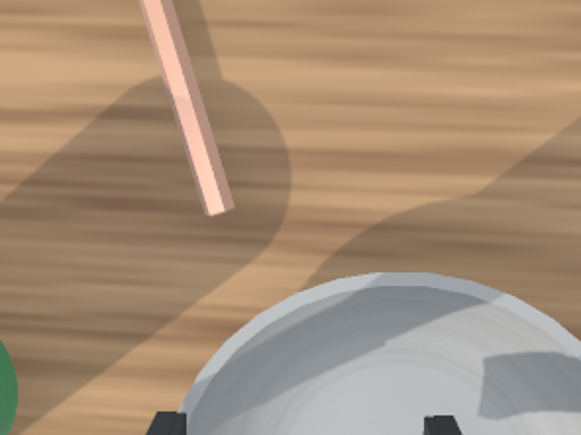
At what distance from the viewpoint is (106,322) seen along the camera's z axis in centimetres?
19.6

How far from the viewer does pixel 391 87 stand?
0.182m

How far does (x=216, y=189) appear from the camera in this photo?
0.599 feet

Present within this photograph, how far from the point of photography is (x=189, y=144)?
0.182 metres

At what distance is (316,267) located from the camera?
18.8 centimetres

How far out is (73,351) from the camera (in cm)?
19.8

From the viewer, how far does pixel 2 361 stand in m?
0.196

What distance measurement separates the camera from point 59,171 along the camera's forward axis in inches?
7.62

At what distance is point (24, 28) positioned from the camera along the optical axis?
0.191 metres
